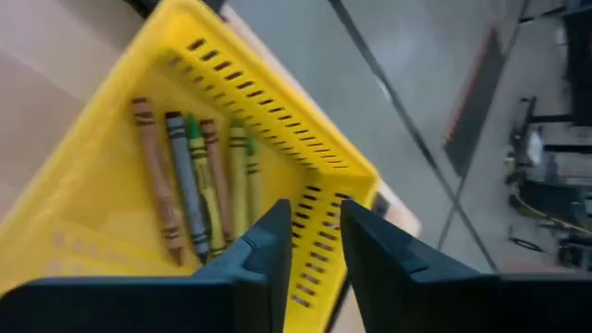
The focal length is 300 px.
[INFO] depth reading for point (506, 110): 2.94 metres
[INFO] nearer item, point (291, 165) vs point (557, 157): point (291, 165)
[INFO] viewer distance to point (425, 49): 1.94 metres
[INFO] lens-to-point (550, 161) distance: 3.50 metres
[INFO] range to point (576, 82): 3.58 metres
[INFO] depth at point (564, 141): 3.51 metres
